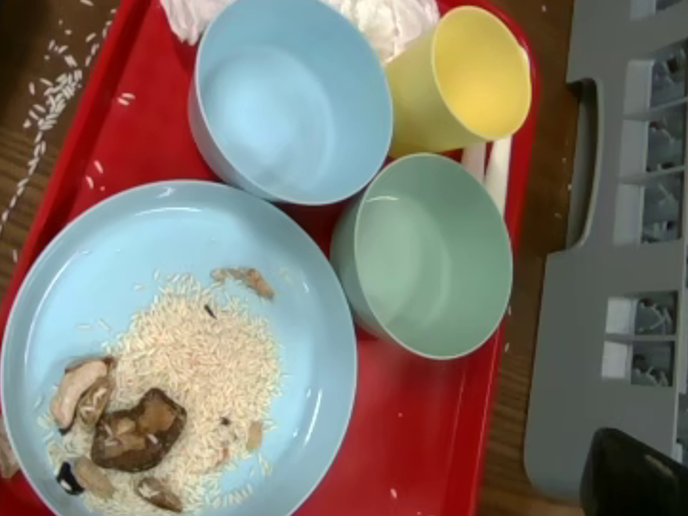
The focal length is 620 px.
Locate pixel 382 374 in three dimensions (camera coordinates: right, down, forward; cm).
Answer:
(2.3, 7.2, 38.8)

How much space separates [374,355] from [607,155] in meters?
0.242

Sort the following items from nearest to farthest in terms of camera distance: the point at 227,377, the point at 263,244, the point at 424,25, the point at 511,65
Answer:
the point at 227,377
the point at 263,244
the point at 511,65
the point at 424,25

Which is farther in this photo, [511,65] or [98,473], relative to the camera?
[511,65]

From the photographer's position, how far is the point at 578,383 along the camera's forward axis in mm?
436

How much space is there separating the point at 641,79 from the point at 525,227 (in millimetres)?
140

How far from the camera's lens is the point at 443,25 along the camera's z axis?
0.346 metres

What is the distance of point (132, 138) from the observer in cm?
31.9

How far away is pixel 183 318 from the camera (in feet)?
1.026

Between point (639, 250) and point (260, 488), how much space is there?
0.293 meters

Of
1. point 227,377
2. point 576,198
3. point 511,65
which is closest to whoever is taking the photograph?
point 227,377

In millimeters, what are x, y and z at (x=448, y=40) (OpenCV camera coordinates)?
(62, -130, 374)

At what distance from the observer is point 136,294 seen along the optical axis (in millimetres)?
305

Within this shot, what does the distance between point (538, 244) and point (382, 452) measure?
20.9cm

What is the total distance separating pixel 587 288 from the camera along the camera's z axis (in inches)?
17.90

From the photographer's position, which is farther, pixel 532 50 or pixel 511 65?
pixel 532 50

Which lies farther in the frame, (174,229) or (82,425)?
(174,229)

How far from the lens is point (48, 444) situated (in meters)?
0.274

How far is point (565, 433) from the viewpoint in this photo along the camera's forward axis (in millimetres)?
433

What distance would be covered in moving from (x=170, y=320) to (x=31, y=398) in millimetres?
74

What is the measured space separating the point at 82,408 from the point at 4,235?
9.1cm

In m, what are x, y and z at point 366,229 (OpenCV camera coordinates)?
(0.013, -0.018, 0.392)

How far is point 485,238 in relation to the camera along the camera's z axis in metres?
0.405
